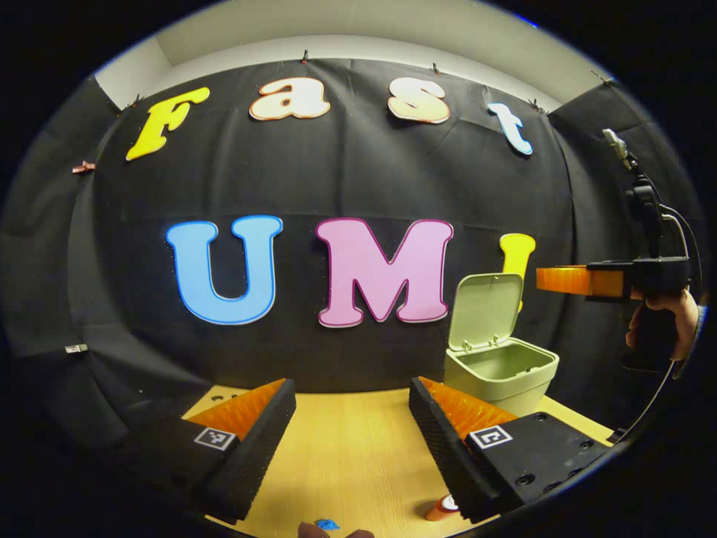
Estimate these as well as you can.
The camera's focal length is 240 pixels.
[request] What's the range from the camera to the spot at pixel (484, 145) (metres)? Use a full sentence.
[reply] The range from the camera to the spot at pixel (484, 145) is 0.57 m.
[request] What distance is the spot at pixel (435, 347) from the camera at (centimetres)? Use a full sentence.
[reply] The depth of the spot at pixel (435, 347) is 65 cm.
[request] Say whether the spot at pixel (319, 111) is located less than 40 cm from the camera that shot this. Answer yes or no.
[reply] No.
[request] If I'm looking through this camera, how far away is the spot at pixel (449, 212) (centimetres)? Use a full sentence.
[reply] Relative to the camera, the spot at pixel (449, 212) sits at a depth of 59 cm.
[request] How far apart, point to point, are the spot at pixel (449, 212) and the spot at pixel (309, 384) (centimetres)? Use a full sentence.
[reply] The spot at pixel (449, 212) and the spot at pixel (309, 384) are 70 cm apart.
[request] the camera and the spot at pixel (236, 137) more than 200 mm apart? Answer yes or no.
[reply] Yes.
